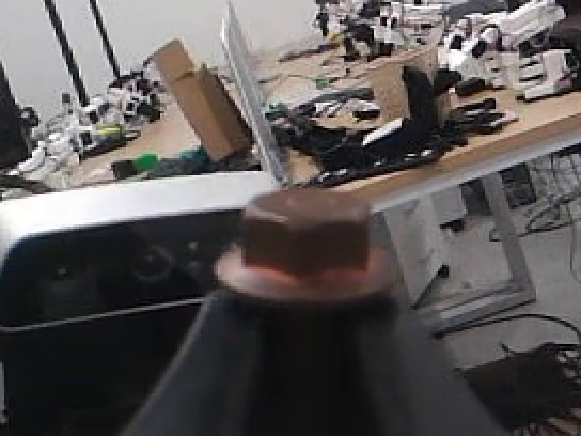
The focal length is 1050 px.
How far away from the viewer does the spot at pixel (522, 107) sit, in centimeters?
Approximately 196.1 cm.
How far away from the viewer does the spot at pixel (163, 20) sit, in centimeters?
Approximately 455.7 cm.
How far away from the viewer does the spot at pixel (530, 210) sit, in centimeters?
Approximately 354.7 cm.
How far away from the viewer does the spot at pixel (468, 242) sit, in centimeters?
Approximately 351.2 cm.
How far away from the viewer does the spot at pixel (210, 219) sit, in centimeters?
Approximately 24.4 cm.
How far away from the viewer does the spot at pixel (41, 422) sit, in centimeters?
Approximately 26.2 cm.
